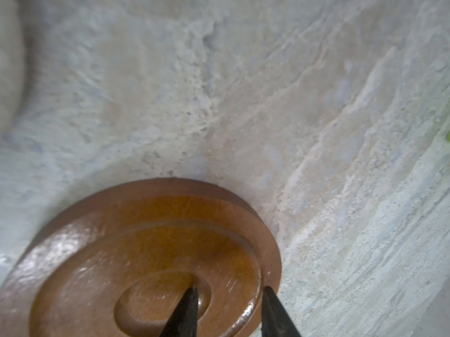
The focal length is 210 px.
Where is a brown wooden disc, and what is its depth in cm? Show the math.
Location: (157, 236)
Opposite edges: (15, 265), (280, 265)
Span in the image = 280 - 15 = 265 px
Physical span ~ 10.2 cm
Depth = focal length * physical span / span in the image = 210 * 10.2 / 265 = 8.1 cm
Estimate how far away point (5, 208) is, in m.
0.062
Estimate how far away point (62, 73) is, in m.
0.054
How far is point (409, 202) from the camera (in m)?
0.133
